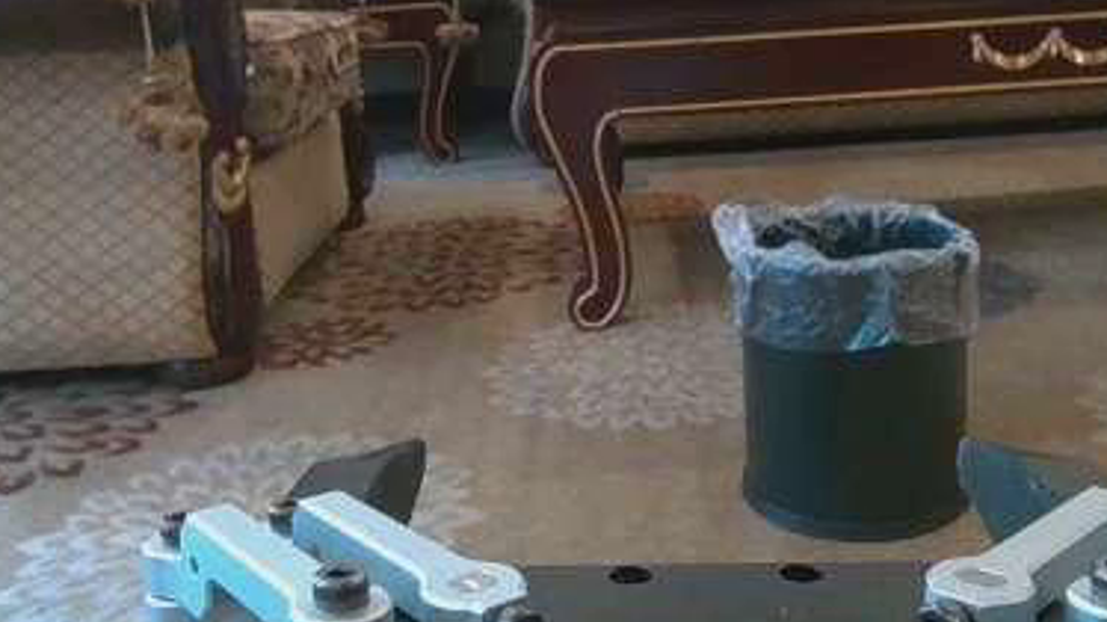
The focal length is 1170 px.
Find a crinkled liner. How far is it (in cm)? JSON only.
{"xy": [839, 276], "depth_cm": 101.3}
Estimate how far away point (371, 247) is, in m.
2.22
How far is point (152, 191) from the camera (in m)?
1.46
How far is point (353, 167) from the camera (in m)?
2.30
